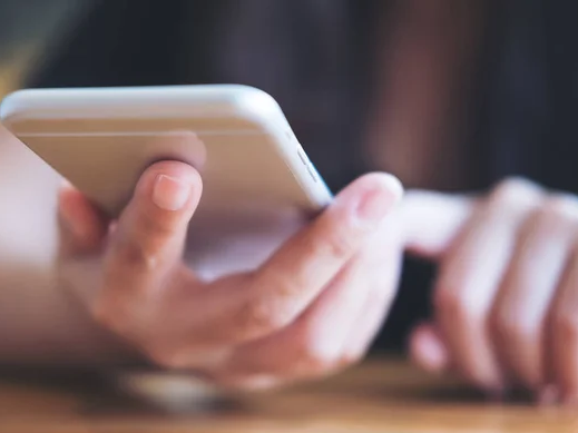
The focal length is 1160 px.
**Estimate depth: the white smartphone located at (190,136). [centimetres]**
27

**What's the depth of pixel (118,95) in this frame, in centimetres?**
26

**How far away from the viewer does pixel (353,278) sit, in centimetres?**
36

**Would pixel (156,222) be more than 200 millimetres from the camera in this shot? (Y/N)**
Y

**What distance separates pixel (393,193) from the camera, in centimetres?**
31

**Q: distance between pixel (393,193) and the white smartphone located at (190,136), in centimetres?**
6

